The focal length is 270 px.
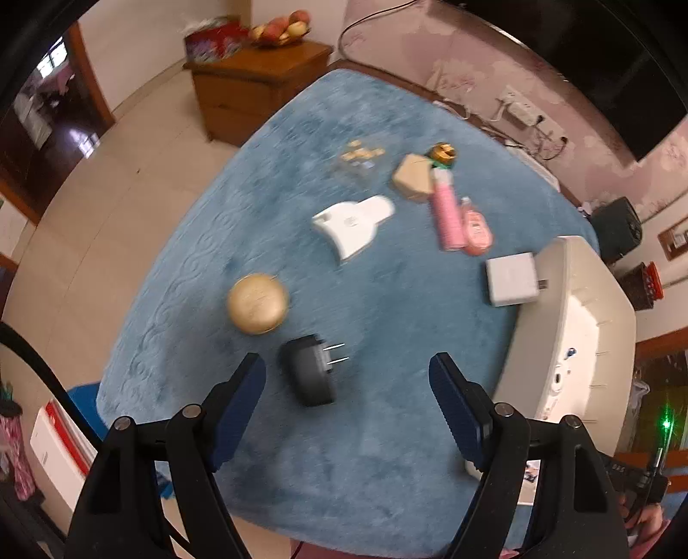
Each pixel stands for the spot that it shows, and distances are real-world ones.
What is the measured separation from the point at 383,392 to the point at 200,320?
181mm

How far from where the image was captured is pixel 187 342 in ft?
0.687

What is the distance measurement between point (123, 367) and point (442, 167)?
0.429 meters

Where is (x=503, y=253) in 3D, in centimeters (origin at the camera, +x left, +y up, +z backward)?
(-20.8, 4.4, -30.1)

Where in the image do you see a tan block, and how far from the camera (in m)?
(414, 179), 0.280 m

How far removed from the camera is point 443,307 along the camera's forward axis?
0.263 meters

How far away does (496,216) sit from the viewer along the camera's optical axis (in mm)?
319

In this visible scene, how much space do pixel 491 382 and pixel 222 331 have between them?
0.281 meters

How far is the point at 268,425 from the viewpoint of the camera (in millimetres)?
202

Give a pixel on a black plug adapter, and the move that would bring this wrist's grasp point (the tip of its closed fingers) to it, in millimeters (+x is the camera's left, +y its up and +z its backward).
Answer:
(308, 374), offset (28, -34, -71)

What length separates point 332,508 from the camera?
185mm

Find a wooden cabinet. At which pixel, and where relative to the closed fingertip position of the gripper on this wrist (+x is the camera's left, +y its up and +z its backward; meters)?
[258,82], offset (0.292, 0.732, -0.533)

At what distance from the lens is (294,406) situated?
0.693 ft

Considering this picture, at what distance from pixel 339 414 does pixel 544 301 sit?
245 millimetres

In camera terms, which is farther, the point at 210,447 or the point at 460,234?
the point at 460,234

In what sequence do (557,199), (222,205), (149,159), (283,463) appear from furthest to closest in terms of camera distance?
(149,159), (557,199), (222,205), (283,463)

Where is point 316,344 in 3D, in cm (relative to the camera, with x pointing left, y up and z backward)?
(2.3, -4.5, -20.9)

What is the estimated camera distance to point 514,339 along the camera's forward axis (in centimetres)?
26.2

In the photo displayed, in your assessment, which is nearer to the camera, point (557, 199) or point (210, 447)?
point (210, 447)

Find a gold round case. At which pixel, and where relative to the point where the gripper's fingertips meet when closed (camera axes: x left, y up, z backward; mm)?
(257,303), offset (74, 21, -86)

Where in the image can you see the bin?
(572,327)

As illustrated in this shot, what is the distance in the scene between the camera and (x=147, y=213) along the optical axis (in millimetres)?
900

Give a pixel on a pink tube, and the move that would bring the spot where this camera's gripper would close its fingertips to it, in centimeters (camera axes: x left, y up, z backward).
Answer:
(447, 211), offset (-11.8, 12.2, -14.7)
